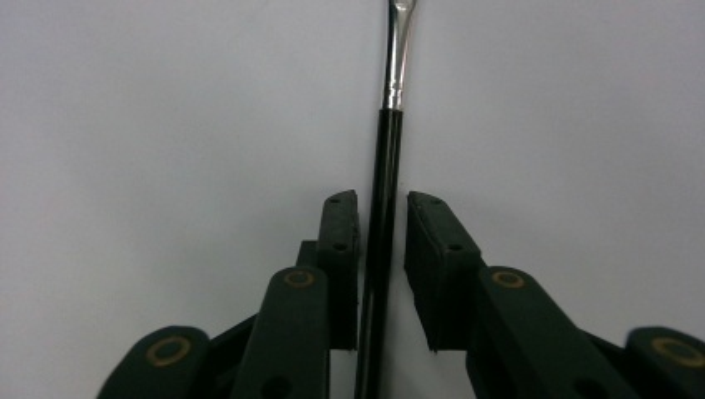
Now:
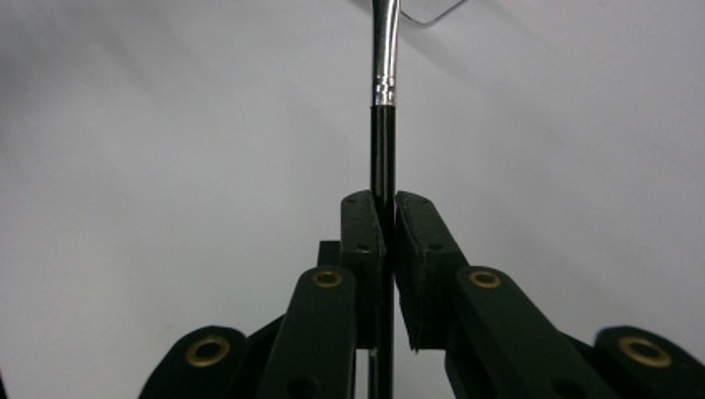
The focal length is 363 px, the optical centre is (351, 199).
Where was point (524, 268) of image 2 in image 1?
[529, 248]
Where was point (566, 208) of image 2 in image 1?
[607, 151]
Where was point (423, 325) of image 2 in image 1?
on the gripper
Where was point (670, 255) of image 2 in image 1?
out of view
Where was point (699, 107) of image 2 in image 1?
out of view
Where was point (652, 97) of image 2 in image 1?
out of view
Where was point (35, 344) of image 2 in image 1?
out of view
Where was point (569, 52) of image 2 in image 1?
out of view
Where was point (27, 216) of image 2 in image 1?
out of view
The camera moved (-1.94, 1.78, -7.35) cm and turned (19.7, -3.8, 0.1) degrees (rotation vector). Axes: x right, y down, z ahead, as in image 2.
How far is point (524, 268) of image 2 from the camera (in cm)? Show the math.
Match in image 1: (529, 248)
Lens distortion: small
With the camera's turn undone = (529, 248) rotated by (-19.7, 3.8, -0.1) degrees = (584, 392)
Shift in y = 392 − 268 = 124 px
Pixels from centre = 392 − 199 = 193 px
Depth = (focal length × move down − pixels from centre × move ahead) / shift = (363 × 1.78 − 193 × (-7.35)) / 124 = (646.14 − (-1418.55)) / 124 = 2064.69 / 124 = 16.7 cm
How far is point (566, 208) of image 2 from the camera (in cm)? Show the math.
Match in image 1: (607, 151)
Lens distortion: small
With the camera's turn undone = (607, 151) rotated by (-19.7, 3.8, -0.1) degrees = (649, 278)
Shift in x = 649 − 566 = 83 px
Pixels from centre = 649 − 351 = 298 px
Depth = (focal length × move right − pixels from centre × move ahead) / shift = (363 × (-1.94) − 298 × (-7.35)) / 83 = (-704.22 − (-2190.3)) / 83 = 1486.08 / 83 = 17.9 cm
